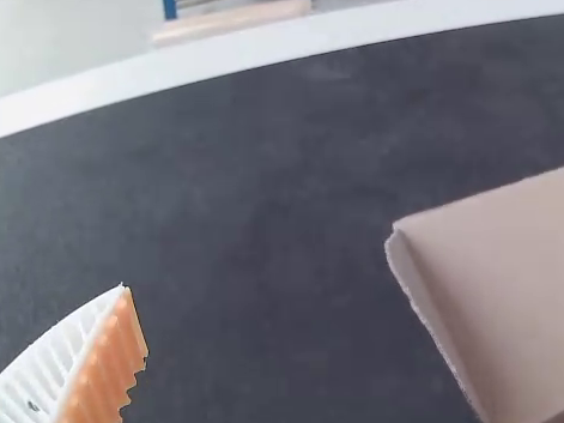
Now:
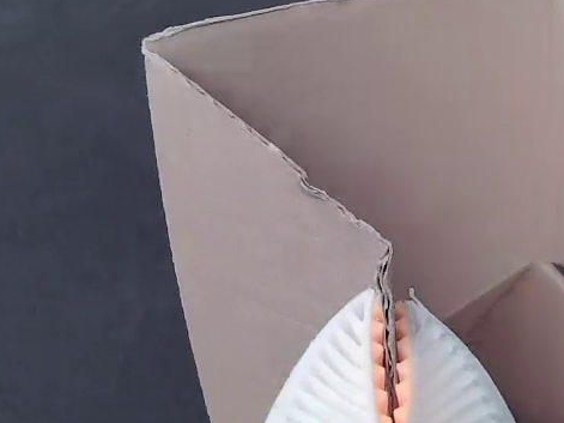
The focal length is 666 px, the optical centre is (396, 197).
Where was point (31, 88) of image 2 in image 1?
[305, 214]
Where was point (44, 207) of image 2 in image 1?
[336, 309]
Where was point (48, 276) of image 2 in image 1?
[346, 360]
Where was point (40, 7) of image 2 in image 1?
[294, 144]
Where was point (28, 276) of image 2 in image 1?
[327, 361]
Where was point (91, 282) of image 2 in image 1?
[384, 363]
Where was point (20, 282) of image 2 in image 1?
[321, 366]
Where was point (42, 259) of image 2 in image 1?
[339, 348]
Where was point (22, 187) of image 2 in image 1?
[313, 294]
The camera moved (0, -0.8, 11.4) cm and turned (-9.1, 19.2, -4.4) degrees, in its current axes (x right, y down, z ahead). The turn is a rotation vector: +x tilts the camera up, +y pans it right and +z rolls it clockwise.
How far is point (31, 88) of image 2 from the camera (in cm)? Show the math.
In image 1: (305, 214)
Lens distortion: too large to triangulate
Depth ≈ 40.3 cm
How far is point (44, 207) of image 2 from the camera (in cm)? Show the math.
In image 1: (336, 309)
Lens distortion: too large to triangulate
Depth ≈ 33.9 cm
